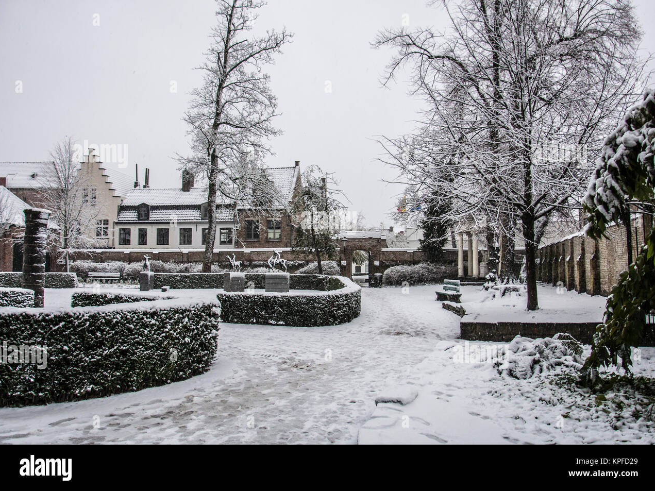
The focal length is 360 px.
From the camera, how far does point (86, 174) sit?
34139 mm

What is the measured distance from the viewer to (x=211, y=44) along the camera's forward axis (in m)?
20.2

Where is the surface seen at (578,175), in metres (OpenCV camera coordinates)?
(5.21, -1.44, 7.50)

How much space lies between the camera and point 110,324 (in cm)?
471

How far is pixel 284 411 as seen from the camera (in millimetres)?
4228

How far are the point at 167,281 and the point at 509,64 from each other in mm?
21073

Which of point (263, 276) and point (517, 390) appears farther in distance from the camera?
point (263, 276)

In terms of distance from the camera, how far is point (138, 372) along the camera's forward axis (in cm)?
495

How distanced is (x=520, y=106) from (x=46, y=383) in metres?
9.76

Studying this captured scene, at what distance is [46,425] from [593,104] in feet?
34.4

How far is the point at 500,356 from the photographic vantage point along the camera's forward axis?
17.4ft

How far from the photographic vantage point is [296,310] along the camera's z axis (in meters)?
10.7

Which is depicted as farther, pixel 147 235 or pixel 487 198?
pixel 147 235

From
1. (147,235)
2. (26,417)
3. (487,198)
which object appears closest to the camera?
(26,417)

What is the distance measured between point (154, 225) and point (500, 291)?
32.9 m

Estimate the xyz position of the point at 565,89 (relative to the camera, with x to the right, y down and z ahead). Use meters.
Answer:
(5.18, -3.39, 7.89)

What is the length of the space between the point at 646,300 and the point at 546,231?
572 inches

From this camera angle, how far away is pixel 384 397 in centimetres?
402

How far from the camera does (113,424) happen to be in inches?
151

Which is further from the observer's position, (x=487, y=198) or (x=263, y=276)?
(x=263, y=276)

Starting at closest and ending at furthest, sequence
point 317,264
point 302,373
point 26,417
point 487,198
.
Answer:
point 26,417 < point 302,373 < point 487,198 < point 317,264

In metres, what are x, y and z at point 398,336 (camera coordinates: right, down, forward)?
(1.79, 2.31, 9.20)
